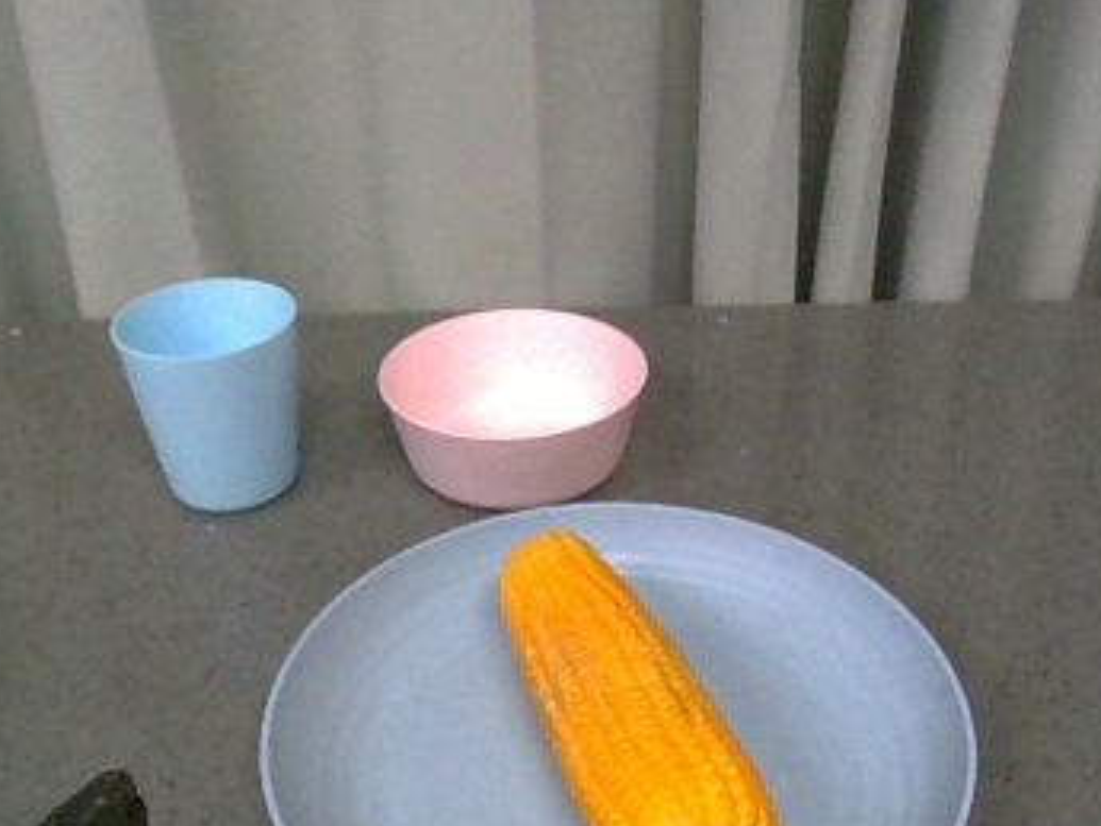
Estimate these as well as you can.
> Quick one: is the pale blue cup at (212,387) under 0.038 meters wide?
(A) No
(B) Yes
(A)
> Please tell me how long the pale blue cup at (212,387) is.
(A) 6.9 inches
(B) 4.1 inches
(B)
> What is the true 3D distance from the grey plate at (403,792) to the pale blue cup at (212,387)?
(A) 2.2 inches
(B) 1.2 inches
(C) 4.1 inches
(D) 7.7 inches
(D)
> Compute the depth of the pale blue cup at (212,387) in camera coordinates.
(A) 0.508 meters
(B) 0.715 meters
(A)
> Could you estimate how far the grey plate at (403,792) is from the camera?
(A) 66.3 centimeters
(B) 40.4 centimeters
(B)
